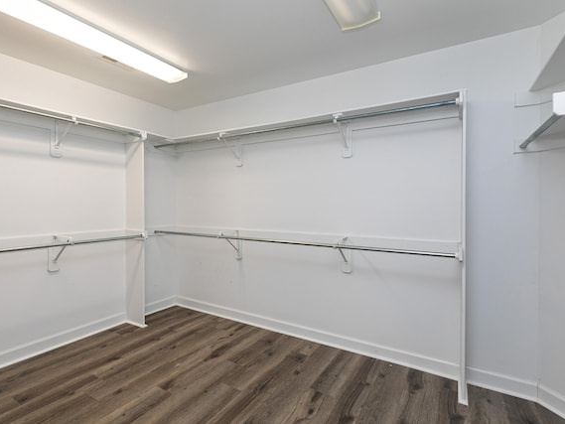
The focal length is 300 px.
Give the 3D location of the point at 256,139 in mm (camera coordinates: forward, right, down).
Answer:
(3133, -273, -767)

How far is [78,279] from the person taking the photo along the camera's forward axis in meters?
2.90

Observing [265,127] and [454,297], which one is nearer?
[454,297]

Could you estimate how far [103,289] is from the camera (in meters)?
3.10

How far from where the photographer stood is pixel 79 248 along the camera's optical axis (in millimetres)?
2912

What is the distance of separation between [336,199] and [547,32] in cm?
178

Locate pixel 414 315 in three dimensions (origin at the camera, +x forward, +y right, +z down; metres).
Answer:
(2.39, 1.06, 0.83)

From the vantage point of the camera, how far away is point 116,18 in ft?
6.19

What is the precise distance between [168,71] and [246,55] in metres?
0.71

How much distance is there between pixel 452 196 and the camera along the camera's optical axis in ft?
7.34

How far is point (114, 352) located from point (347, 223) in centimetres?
234

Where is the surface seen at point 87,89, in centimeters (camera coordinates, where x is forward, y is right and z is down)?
(290, -191, -120)

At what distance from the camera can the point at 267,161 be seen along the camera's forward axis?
10.1 ft

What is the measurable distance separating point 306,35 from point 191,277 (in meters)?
2.92

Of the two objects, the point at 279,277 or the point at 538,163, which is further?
the point at 279,277

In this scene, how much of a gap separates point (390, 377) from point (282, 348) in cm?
93

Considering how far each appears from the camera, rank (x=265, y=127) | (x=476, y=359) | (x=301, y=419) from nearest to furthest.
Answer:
1. (x=301, y=419)
2. (x=476, y=359)
3. (x=265, y=127)

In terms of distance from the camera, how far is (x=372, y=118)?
8.28ft

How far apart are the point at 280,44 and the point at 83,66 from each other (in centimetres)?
172

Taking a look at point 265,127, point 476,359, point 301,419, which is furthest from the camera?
point 265,127

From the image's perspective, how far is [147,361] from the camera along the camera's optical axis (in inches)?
95.8

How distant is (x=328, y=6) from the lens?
168 cm
